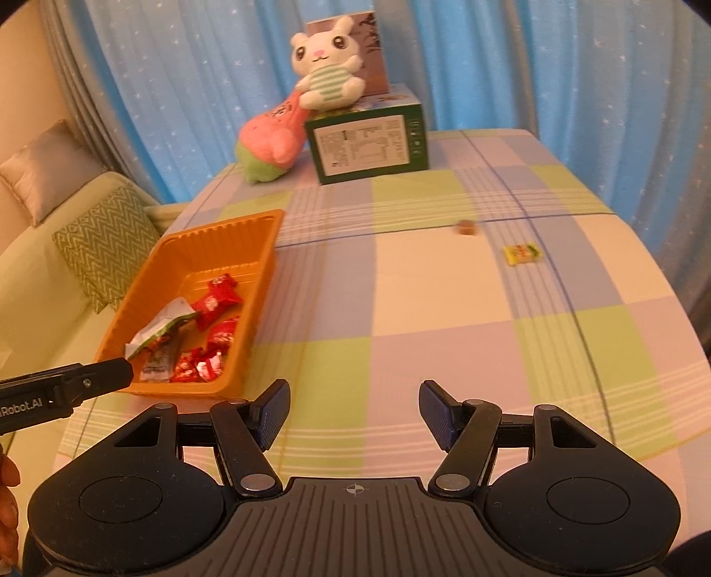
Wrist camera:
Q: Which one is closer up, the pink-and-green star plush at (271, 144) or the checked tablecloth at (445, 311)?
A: the checked tablecloth
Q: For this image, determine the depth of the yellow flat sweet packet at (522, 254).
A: 36.3 centimeters
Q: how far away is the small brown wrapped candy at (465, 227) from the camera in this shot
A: 41.9 centimeters
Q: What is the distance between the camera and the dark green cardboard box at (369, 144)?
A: 53.1 centimeters
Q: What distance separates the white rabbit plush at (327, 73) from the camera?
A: 46.8 centimeters
